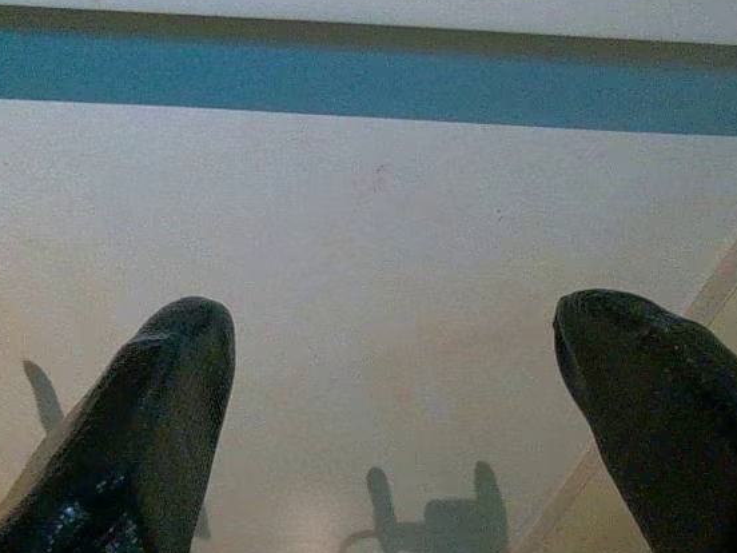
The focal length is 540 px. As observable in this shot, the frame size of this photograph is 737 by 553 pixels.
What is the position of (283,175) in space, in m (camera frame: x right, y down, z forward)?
(-0.037, -0.044, 0.235)

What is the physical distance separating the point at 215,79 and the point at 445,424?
273 millimetres

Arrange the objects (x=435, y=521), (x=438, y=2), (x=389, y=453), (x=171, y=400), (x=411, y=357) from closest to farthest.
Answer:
(x=171, y=400) < (x=438, y=2) < (x=411, y=357) < (x=389, y=453) < (x=435, y=521)

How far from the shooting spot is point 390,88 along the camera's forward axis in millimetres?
203

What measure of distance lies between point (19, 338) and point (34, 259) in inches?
3.19

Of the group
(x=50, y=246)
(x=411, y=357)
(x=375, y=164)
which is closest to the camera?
(x=375, y=164)

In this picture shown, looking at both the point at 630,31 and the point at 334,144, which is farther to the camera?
the point at 334,144

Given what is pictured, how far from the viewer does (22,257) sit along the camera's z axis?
0.911 ft

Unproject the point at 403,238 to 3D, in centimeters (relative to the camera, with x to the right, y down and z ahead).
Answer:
(1.7, -1.8, 25.9)

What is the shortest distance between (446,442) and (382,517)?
0.514 feet

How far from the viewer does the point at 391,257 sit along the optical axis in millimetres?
268

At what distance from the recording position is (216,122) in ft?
0.710

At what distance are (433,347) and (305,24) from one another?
0.195 m

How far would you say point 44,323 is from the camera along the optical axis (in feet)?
1.038

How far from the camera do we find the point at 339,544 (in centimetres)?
56.8

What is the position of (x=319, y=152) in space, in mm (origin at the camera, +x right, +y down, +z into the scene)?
(-21, -52, 226)

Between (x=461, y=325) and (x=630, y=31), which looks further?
(x=461, y=325)

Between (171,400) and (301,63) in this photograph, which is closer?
(171,400)

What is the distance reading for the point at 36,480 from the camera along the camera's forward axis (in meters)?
0.056

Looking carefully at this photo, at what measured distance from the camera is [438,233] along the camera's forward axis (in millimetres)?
256

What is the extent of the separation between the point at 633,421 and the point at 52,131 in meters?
0.237

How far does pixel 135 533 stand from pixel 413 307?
24.0 centimetres

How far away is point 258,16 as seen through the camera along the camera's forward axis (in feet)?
0.545
